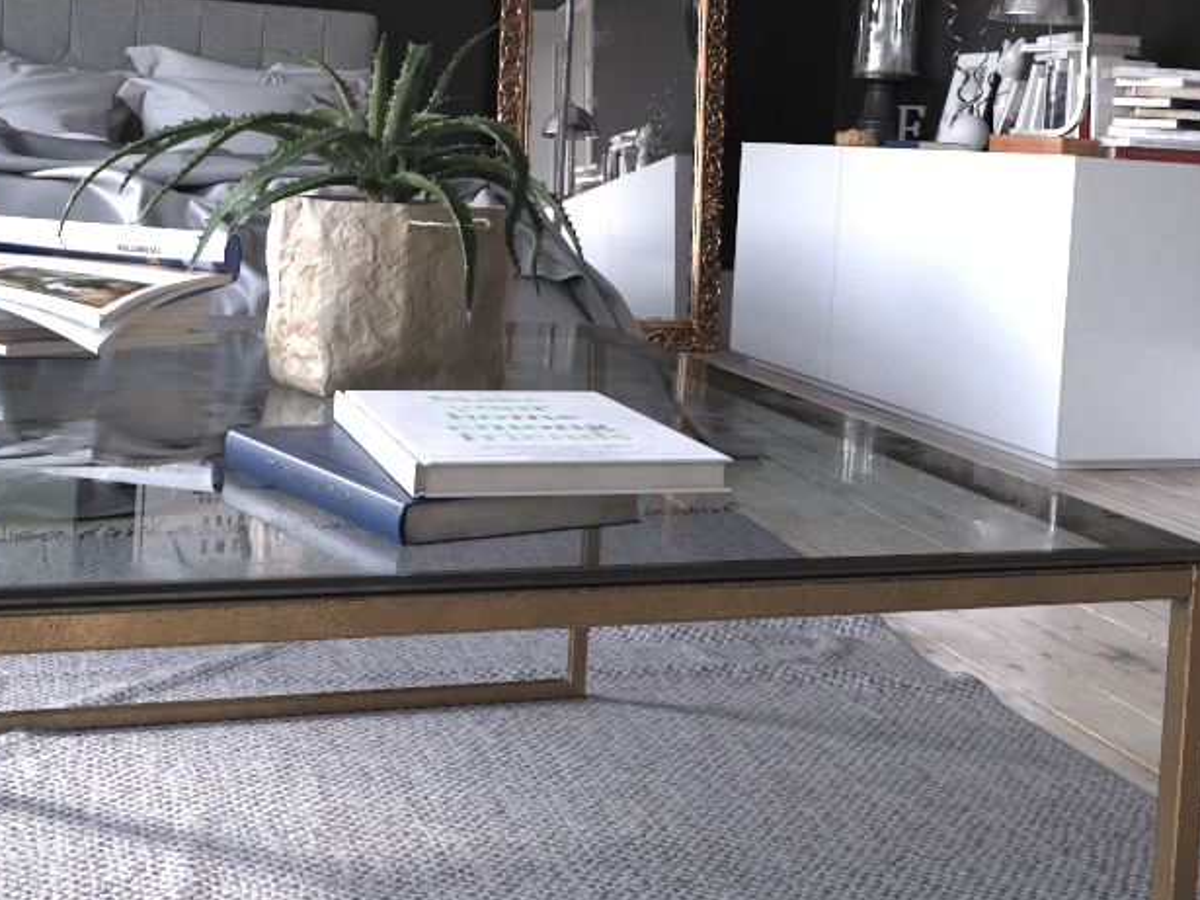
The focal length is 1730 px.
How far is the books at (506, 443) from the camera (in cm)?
128.6
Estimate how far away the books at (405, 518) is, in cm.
126.5
